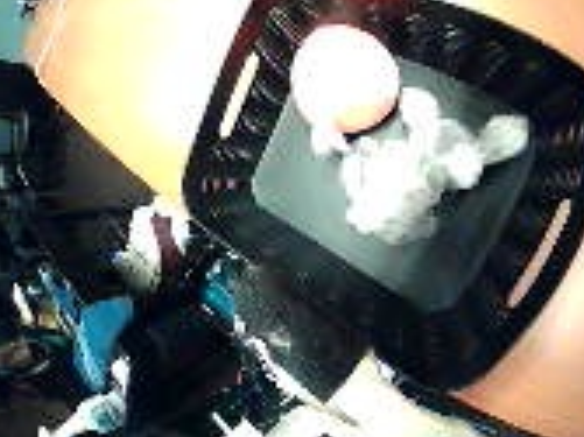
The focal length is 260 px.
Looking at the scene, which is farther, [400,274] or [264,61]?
[400,274]

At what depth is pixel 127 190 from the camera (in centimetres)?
178.1

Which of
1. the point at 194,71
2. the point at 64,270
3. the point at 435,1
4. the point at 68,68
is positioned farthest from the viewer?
the point at 68,68

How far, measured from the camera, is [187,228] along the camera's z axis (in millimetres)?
1086

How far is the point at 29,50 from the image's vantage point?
3.030 feet

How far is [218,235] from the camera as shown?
0.894 ft

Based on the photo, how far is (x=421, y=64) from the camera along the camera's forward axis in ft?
0.935

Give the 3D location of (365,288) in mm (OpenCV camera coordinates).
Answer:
(90, 85, 320)

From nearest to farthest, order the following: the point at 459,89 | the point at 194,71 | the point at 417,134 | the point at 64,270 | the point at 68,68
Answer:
the point at 417,134 < the point at 459,89 < the point at 194,71 < the point at 64,270 < the point at 68,68

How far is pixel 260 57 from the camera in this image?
27.4 cm

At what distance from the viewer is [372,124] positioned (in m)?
0.266

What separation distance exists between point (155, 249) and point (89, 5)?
1077 mm

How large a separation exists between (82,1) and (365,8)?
45.96 inches

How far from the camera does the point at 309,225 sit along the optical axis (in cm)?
37.4

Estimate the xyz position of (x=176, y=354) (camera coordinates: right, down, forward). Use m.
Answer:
(-0.248, 0.325, 0.534)

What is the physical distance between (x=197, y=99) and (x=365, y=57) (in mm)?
323

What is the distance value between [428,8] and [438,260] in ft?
0.895

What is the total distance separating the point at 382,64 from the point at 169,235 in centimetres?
111.4

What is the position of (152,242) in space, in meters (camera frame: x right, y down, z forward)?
(-0.624, 0.127, 1.074)

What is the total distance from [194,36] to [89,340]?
716mm

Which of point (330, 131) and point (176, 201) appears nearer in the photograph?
point (330, 131)

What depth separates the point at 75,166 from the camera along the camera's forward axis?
7.046 feet

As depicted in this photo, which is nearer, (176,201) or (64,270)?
(176,201)
